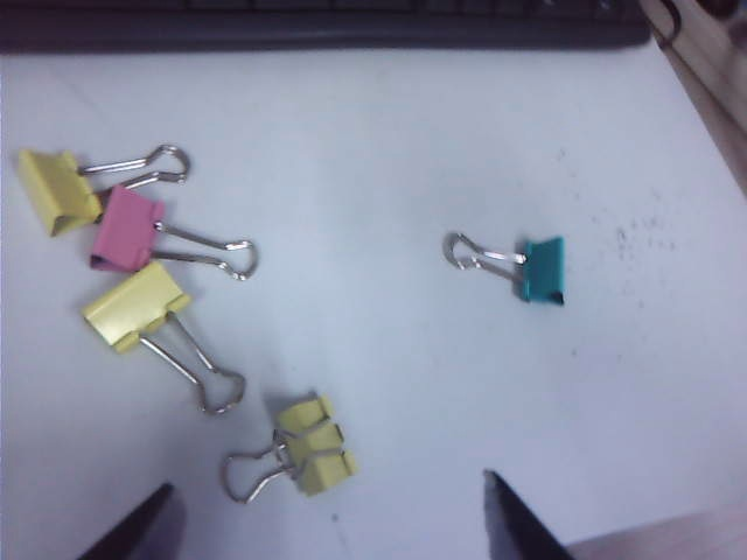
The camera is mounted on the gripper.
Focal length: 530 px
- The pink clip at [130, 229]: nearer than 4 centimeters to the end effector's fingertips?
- Nope.
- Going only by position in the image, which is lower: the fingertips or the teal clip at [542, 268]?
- The fingertips.
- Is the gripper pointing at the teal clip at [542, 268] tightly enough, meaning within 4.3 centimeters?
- Nope.
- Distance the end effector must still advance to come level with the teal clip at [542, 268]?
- Approximately 12.1 centimeters.
